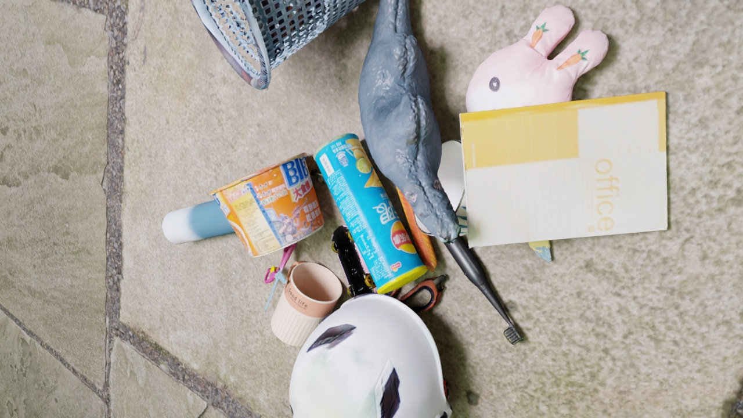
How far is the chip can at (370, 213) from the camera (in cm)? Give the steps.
Edges: (330, 141), (404, 284)
True size across the line of sight ≈ 21.5 cm
Size in pixels = √((404 - 330)² + (284 - 141)²) = 161 px
Focal length ≈ 530 px
Distance from the camera = focal length × true size / size in pixels = 530 × 21.5 / 161 = 70.8 cm
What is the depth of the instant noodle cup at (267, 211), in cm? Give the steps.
Edges: (213, 195), (306, 155)
True size across the line of sight ≈ 14.9 cm
Size in pixels = √((306 - 213)² + (195 - 155)²) = 101 px
Distance from the camera = focal length × true size / size in pixels = 530 × 14.9 / 101 = 78.2 cm
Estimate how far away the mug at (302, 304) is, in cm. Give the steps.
Edges: (322, 265), (291, 345)
True size across the line of sight ≈ 13.5 cm
Size in pixels = √((322 - 291)² + (345 - 265)²) = 86 px
Distance from the camera = focal length × true size / size in pixels = 530 × 13.5 / 86 = 83.2 cm
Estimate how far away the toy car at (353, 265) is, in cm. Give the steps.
Edges: (337, 227), (364, 293)
True size across the line of sight ≈ 10.5 cm
Size in pixels = √((364 - 337)² + (293 - 227)²) = 71 px
Distance from the camera = focal length × true size / size in pixels = 530 × 10.5 / 71 = 78.4 cm
